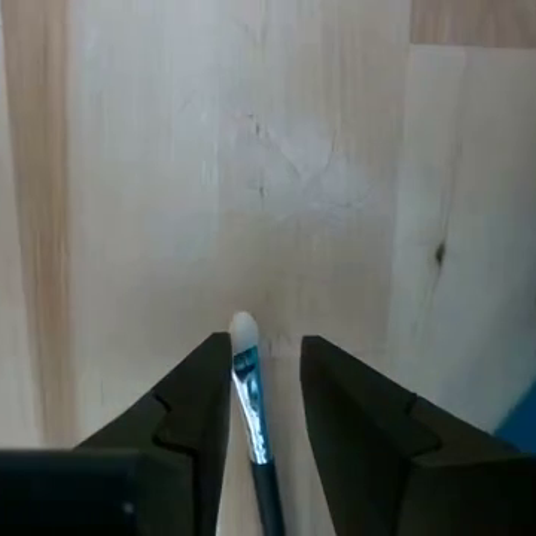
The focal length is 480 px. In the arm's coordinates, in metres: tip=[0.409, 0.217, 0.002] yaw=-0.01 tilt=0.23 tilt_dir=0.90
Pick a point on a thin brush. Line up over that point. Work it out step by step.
Thin brush: pixel (252, 402)
Spot straight below the gripper: (261, 341)
Offset right in the image ≈ -0.002 m
Offset up in the image ≈ -0.015 m
Image right, in the arm's axes = (cos(yaw), sin(yaw)) = (cos(-0.01), sin(-0.01)) = (1.000, -0.010)
Image up, in the arm's axes = (-sin(yaw), cos(yaw)) = (0.010, 1.000)
Move = offset right × image right + offset up × image up = -0.002 × (1.000, -0.010) + (-0.015) × (0.010, 1.000) = (-0.002, -0.015) m
Target = tip + move = (0.409, 0.217) + (-0.002, -0.015) = (0.407, 0.202) m
Length of the move = √((-0.002)² + (-0.015)²) = 0.015 m
Already lined up (within 0.02 m)? 0.015 < 0.02, so yes
